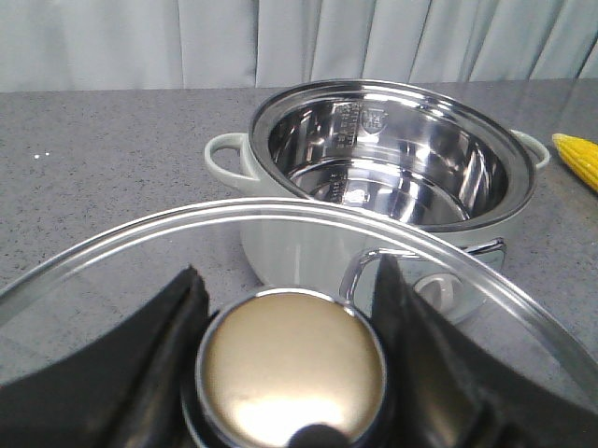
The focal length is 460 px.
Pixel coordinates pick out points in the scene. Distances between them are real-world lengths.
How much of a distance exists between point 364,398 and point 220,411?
0.088 ft

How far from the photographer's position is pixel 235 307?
0.101 m

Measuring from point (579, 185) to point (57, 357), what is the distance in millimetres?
621

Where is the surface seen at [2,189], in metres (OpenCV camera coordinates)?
(-0.318, -0.015, 0.494)

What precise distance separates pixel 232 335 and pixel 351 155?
0.407 m

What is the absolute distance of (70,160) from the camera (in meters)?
0.548

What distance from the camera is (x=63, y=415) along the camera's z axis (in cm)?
6.1

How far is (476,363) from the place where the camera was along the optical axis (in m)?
0.078

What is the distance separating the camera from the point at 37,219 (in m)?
0.461

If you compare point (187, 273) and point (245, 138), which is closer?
point (187, 273)

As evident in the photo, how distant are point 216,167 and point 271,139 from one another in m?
0.069

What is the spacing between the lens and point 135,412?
7.3 centimetres

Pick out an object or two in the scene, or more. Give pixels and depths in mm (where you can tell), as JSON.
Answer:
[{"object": "glass lid", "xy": [281, 219]}, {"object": "pot", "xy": [392, 163], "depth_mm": 485}]

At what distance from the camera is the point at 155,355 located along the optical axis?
8.2cm

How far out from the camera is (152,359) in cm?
8.1

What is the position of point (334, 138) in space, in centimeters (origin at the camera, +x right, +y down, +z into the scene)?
(3.6, -6.8, 47.8)

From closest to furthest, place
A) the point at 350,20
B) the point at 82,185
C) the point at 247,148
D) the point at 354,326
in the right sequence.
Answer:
the point at 354,326 → the point at 247,148 → the point at 82,185 → the point at 350,20

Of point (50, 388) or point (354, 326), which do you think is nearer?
point (50, 388)
